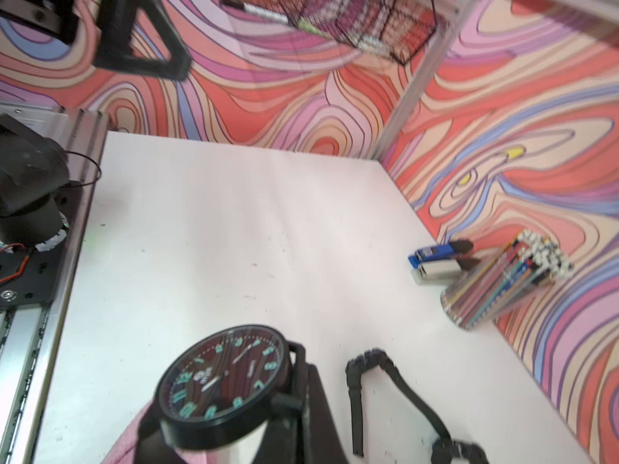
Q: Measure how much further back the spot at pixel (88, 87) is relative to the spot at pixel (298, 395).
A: 16.9 inches
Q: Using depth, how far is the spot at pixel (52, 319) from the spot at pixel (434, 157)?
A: 31.5 inches
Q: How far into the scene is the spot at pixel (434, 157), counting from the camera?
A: 27.6 inches
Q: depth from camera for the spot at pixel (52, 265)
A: 12.7 inches
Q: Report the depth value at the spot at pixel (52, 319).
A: 11.6 inches
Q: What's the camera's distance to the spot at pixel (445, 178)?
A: 26.5 inches
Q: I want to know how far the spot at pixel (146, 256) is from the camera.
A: 15.0 inches
